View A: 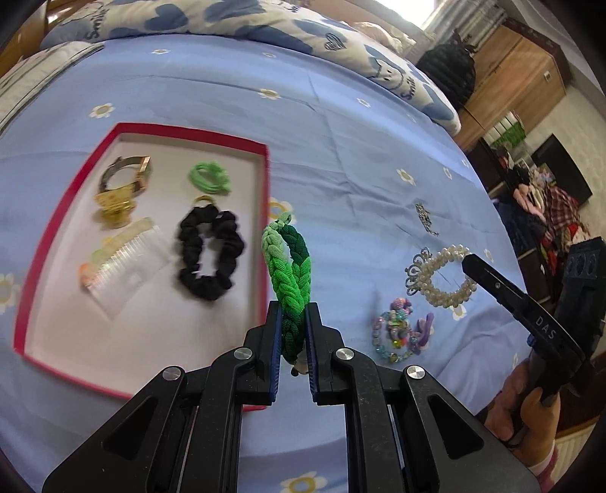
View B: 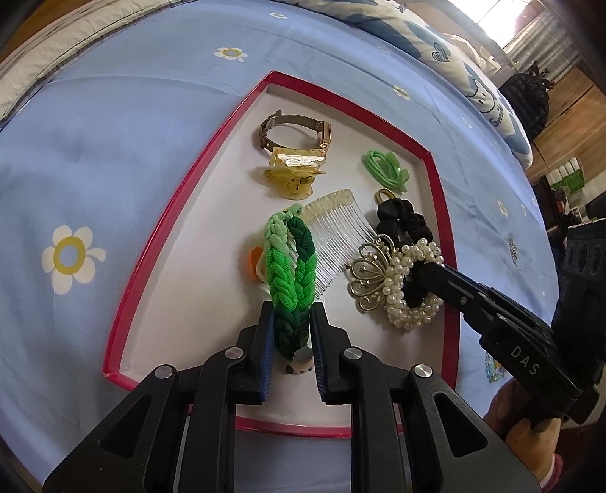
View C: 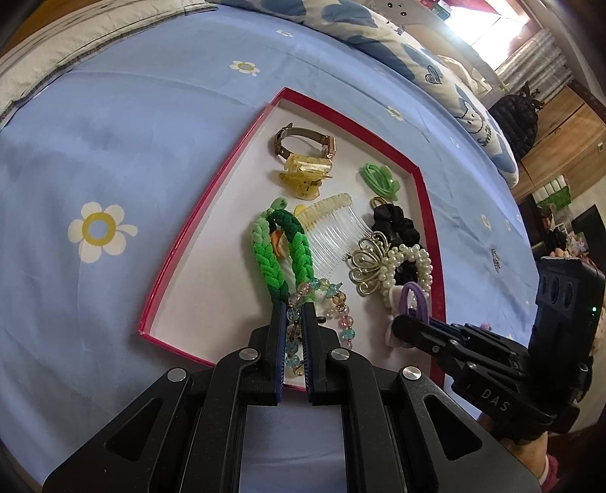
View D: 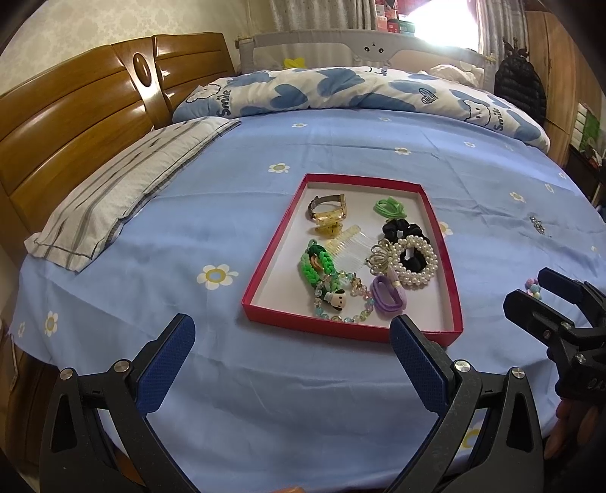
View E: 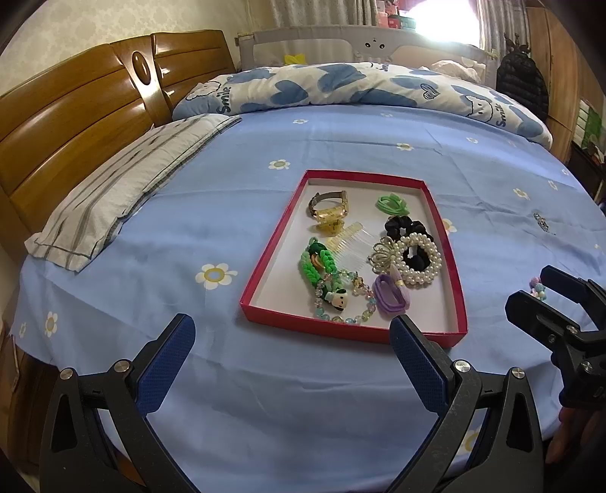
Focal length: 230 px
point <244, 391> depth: 17.1cm
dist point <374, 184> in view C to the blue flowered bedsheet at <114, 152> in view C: 26.4cm
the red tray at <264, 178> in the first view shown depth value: 26.2cm
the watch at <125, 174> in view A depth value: 20.8cm
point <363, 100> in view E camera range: 77.8cm
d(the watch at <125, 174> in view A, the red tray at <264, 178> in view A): 16.8cm
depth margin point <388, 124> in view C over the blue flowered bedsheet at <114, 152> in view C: 21.8cm
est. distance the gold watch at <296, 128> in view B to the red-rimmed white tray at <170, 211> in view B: 14.9cm
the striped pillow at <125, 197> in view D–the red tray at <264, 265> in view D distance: 39.4cm
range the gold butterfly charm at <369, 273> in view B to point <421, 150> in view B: 19.5cm
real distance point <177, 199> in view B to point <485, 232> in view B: 40.4cm
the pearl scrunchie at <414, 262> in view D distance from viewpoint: 24.2cm
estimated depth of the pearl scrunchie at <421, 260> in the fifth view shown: 23.4cm
